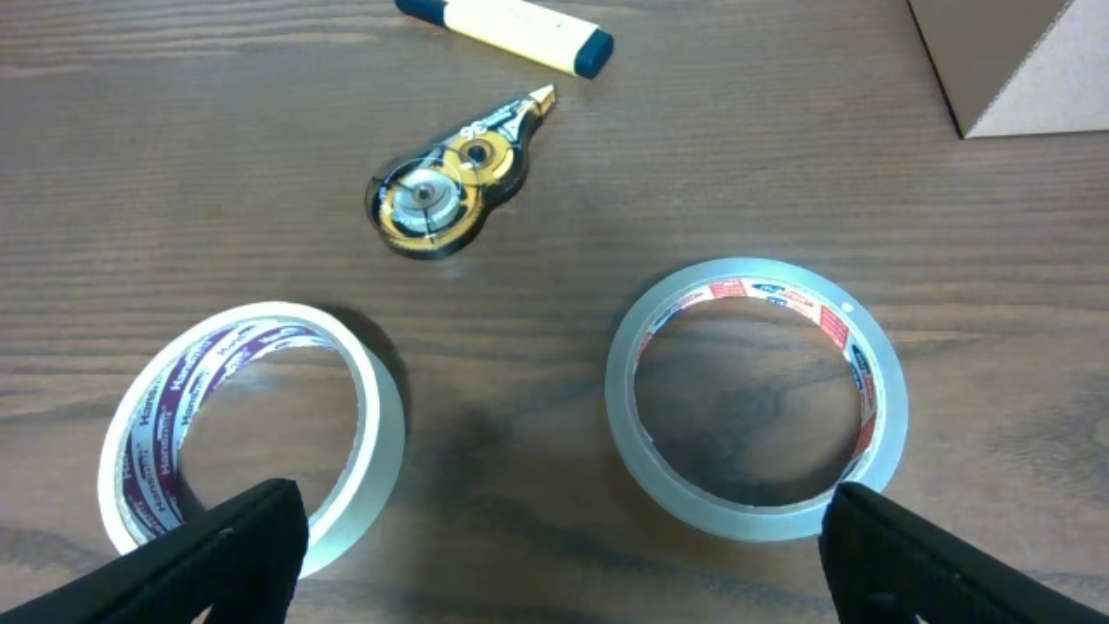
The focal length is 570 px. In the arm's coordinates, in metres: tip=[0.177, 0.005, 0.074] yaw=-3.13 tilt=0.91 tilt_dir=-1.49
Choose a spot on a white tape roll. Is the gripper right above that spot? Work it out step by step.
White tape roll: at (255, 330)
Going straight down, the gripper lands at: (580, 544)
Offset right in the image ≈ -0.114 m
Offset up in the image ≈ 0.068 m
Image right, in the arm's axes = (cos(yaw), sin(yaw)) = (cos(-3.13), sin(-3.13)) = (-1.000, -0.012)
Image up, in the arm's axes = (-sin(yaw), cos(yaw)) = (0.012, -1.000)
Move = offset right · image right + offset up · image up = -0.114 · (-1.000, -0.012) + 0.068 · (0.012, -1.000) = (0.115, -0.067) m
New position = tip + move = (0.177, 0.005) + (0.115, -0.067) = (0.292, -0.062) m
Length of the move = √(0.115² + (-0.067)²) = 0.133 m
Lined up (within 0.02 m)? 0.133 ≥ 0.02, so no
